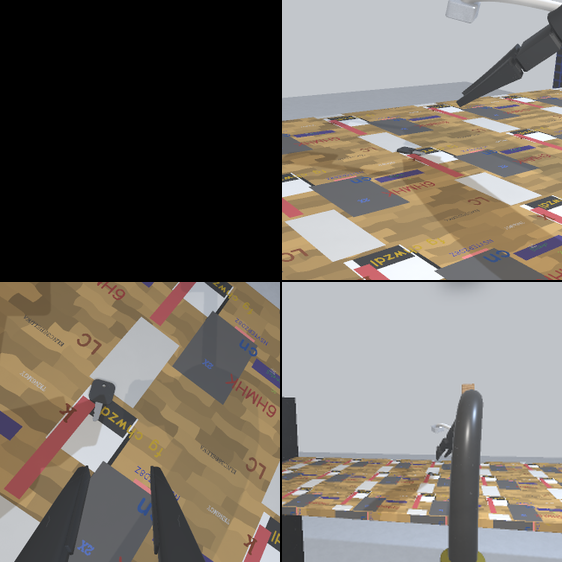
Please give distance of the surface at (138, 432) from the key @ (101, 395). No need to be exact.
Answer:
Just about 6 centimetres.
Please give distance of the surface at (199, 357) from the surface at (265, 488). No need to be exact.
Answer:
Just about 18 centimetres.
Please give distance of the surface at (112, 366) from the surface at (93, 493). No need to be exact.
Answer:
Just about 14 centimetres.
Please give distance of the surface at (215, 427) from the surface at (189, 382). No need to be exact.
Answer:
Just about 6 centimetres.
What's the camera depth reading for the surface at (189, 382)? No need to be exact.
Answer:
Roughly 24 centimetres.
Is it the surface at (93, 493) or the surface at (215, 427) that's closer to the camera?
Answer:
That would be the surface at (93, 493).
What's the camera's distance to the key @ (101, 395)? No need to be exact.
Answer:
About 21 centimetres from the camera.
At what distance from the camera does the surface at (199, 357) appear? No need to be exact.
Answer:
Looks like 24 centimetres.
